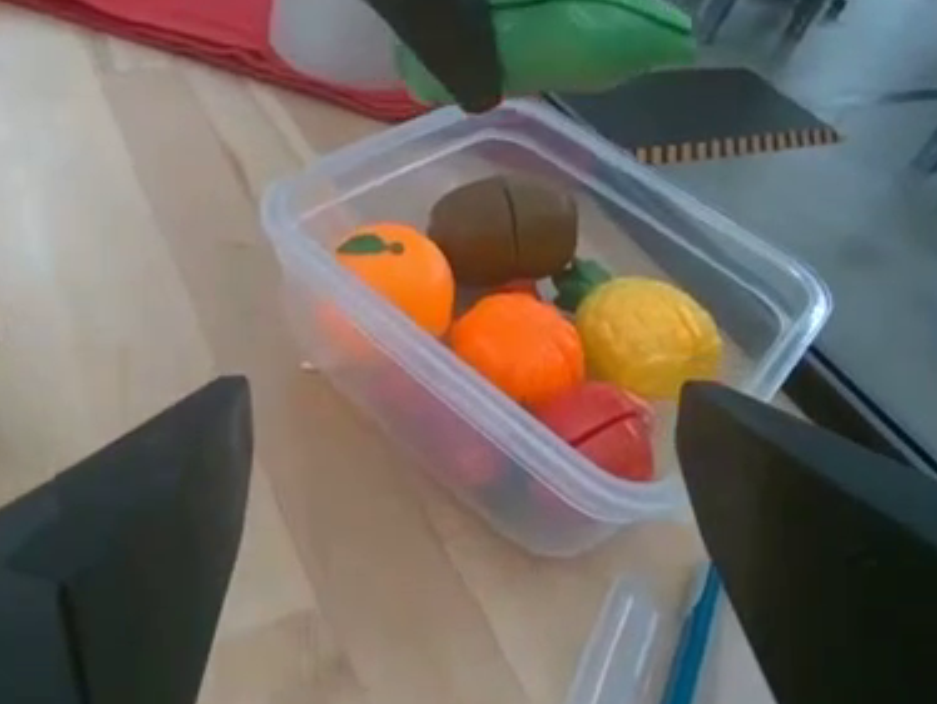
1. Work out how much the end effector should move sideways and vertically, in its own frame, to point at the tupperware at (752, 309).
It's 0.147 m to the right and 0.071 m down in the gripper's frame.
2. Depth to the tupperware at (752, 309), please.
It's 0.338 m away.
